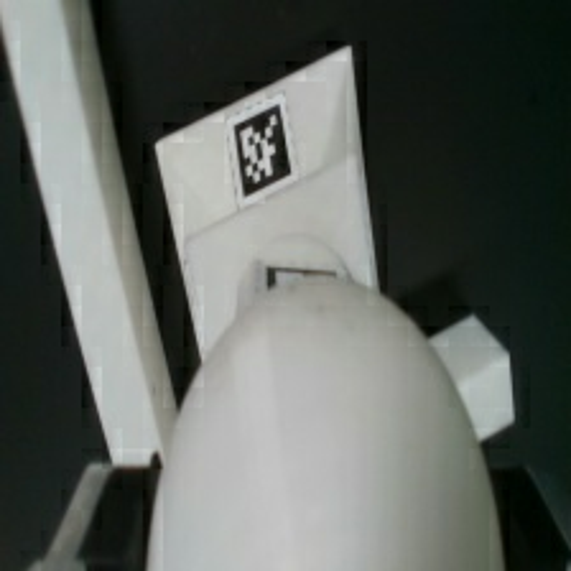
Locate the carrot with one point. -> No carrot in this image
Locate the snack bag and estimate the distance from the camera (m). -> Not found
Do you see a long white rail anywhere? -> Yep
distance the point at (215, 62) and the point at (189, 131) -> Approximately 0.021 meters
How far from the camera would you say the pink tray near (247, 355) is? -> Not in frame
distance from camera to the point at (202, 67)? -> Approximately 0.178 meters
